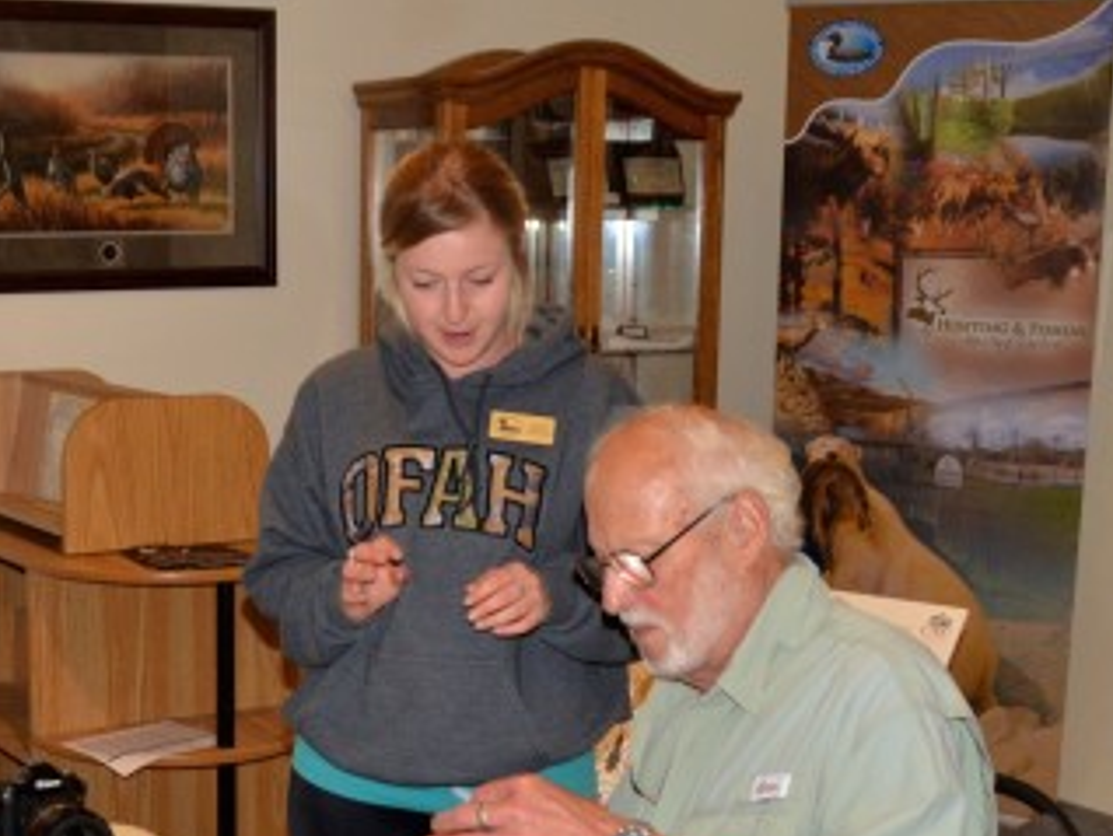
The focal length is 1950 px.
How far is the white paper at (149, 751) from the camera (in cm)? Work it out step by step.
Edge pixels: (86, 757), (214, 732)
True span ≈ 26.9 cm
Span in pixels = sqrt((214 - 86)^2 + (757 - 732)^2) = 130 px
Distance = focal length * true span / span in pixels = 1950 * 26.9 / 130 = 403.5 cm
